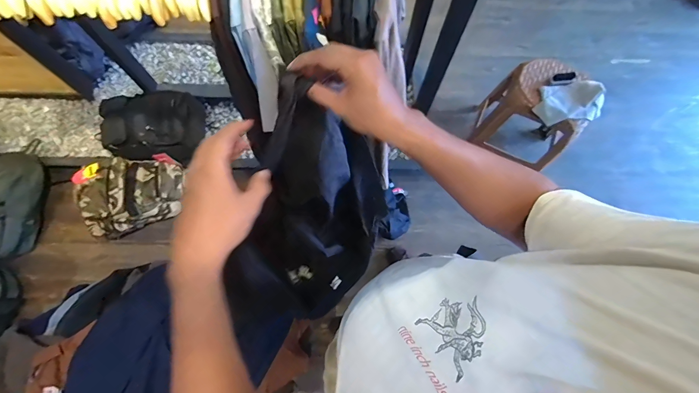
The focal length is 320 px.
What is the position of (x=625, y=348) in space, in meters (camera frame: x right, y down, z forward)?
(0.174, 0.096, 0.206)

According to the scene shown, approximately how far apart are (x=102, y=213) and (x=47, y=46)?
30.53 inches

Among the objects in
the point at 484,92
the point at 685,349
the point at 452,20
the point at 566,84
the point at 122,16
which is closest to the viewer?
the point at 685,349

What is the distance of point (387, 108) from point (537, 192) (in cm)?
21.9

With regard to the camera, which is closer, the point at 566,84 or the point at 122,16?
the point at 122,16

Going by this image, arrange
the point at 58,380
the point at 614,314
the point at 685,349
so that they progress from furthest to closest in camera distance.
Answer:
the point at 58,380
the point at 614,314
the point at 685,349

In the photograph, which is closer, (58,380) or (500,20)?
(58,380)

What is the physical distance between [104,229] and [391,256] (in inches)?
49.08

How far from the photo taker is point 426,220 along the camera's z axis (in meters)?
1.58

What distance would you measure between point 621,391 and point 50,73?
2.14 metres

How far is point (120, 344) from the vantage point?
756 millimetres

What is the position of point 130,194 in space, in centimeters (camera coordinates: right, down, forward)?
(-92.8, -0.8, 135.7)

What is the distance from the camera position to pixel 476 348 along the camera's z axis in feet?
0.89

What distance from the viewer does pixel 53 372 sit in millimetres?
736

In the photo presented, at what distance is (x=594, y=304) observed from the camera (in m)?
0.24

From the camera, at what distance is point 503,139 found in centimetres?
171.2

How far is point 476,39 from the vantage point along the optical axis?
6.235 ft

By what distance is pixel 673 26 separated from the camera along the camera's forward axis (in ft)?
6.31

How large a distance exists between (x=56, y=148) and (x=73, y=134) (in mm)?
95

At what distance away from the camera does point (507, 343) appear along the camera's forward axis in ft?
0.84

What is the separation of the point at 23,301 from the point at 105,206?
55.3cm

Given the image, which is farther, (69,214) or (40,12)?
(69,214)

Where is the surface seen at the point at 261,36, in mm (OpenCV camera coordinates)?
(-166, -304, 606)
